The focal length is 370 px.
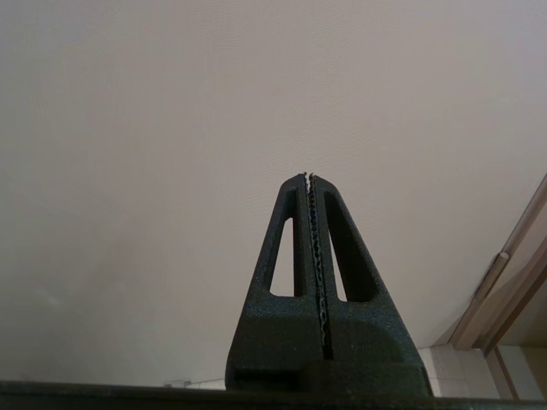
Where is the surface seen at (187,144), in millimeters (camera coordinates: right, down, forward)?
(-100, -69, 418)

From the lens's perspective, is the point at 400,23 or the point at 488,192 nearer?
the point at 400,23

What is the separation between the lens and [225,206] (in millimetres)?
484

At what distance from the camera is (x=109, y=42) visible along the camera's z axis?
1.114 feet

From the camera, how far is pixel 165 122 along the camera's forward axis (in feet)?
1.306

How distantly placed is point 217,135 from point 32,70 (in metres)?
0.190

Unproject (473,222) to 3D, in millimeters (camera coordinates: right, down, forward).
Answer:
(292, 26, 542)

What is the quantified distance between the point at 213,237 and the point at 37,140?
9.59 inches

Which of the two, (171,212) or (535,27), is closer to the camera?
(535,27)

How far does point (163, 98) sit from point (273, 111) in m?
0.116

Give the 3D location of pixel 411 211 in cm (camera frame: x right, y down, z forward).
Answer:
(19.3, 0.9, 52.0)

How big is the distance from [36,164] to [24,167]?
1.7cm

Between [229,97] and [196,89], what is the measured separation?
0.034 m

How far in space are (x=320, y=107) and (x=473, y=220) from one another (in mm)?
305

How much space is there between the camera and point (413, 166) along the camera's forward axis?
1.523ft

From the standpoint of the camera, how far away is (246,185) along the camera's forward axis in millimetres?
464

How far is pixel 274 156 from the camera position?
43.7 centimetres

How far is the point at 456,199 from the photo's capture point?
0.507 meters

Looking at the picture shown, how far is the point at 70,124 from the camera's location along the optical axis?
39.3cm

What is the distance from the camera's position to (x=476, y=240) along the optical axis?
57.2 cm
